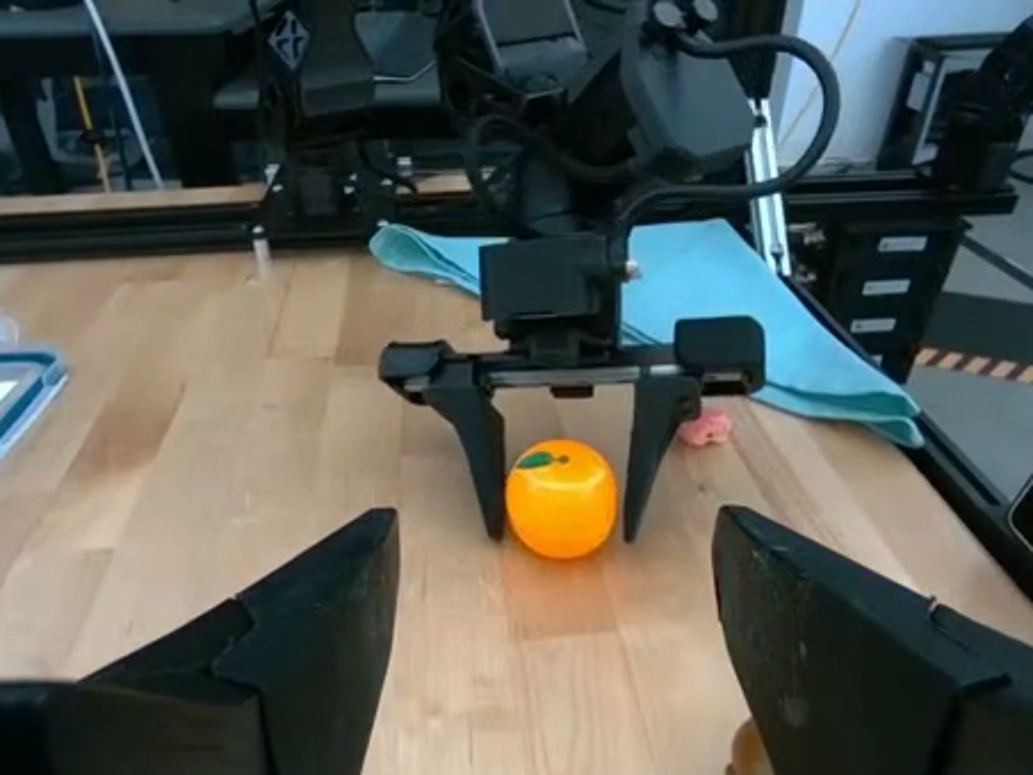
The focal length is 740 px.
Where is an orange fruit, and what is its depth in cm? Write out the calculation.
Position in the image: (562, 479)
Opposite edges: (562, 441), (562, 557)
Apparent span = 557 - 441 = 116 px
True span ≈ 5.3 cm
Depth = focal length * true span / apparent span = 740 * 5.3 / 116 = 33.8 cm
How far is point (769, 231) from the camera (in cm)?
59.2
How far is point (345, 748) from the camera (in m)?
0.081
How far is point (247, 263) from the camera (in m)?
0.633
